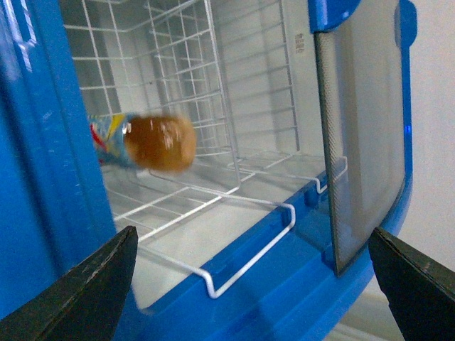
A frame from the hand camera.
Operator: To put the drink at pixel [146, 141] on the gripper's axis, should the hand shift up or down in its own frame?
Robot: down
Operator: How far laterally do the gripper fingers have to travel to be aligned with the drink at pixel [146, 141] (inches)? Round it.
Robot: 4 inches left
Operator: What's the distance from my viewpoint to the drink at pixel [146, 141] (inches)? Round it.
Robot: 12 inches
